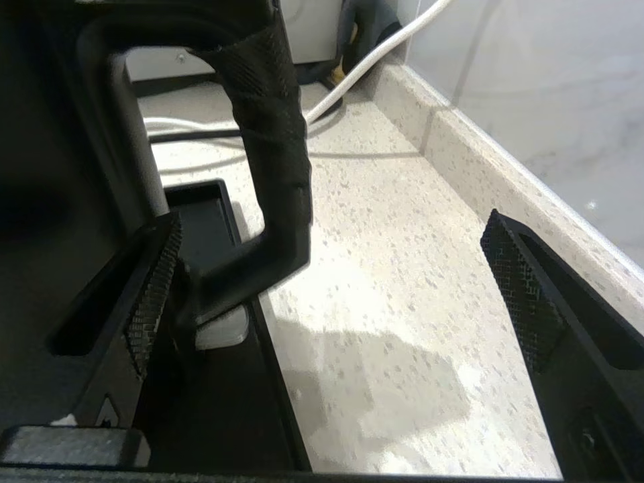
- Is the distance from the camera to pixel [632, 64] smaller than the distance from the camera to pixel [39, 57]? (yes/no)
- No
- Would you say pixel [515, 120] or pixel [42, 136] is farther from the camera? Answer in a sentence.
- Between pixel [515, 120] and pixel [42, 136], the greater distance from the camera belongs to pixel [515, 120].
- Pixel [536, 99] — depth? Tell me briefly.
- In camera coordinates, pixel [536, 99] has a depth of 11.1 in.
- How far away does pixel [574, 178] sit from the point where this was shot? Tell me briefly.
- The picture puts pixel [574, 178] at a depth of 10.5 in.
